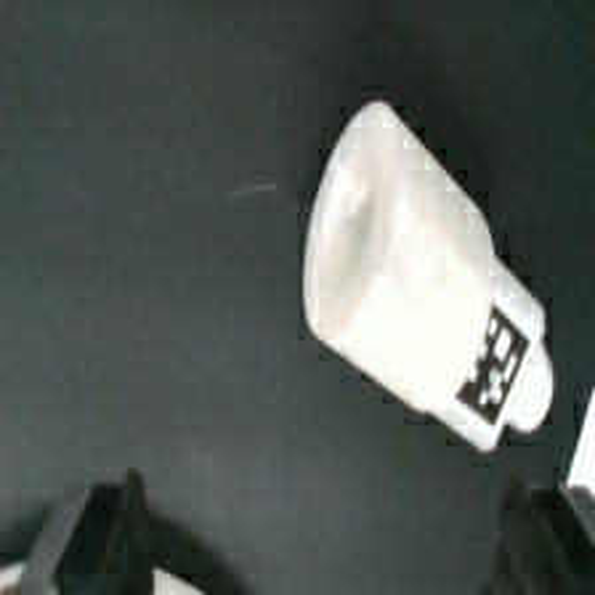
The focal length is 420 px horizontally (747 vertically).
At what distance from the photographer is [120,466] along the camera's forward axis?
15.8 cm

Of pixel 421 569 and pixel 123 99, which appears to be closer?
pixel 123 99

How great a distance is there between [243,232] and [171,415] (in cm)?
4.8

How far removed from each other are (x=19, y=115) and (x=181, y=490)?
0.091 meters

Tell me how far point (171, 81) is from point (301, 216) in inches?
1.97

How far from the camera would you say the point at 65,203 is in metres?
0.137

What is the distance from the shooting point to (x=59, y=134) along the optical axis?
13.3 centimetres

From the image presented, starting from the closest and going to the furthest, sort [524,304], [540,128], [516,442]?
1. [524,304]
2. [540,128]
3. [516,442]

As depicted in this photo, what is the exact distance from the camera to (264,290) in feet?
0.504

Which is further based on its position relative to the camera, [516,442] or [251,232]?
[516,442]

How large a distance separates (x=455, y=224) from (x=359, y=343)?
33 mm

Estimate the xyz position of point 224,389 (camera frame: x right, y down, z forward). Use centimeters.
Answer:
(-2.9, 2.1, 15.9)

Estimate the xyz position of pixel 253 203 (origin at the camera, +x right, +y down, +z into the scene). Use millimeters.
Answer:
(-17, -18, 147)

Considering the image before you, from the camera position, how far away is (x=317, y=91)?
0.143 meters

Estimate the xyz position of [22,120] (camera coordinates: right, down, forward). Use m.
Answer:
(-0.087, -0.030, 0.131)

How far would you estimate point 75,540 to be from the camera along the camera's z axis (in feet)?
0.228

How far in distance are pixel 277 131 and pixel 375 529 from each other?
105 mm

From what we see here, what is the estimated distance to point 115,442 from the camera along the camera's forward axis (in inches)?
6.14

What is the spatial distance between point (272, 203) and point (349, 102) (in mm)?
33

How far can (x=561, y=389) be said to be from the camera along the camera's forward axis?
0.183 metres

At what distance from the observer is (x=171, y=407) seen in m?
0.157

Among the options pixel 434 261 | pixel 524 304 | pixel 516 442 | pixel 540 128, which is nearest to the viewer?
pixel 434 261
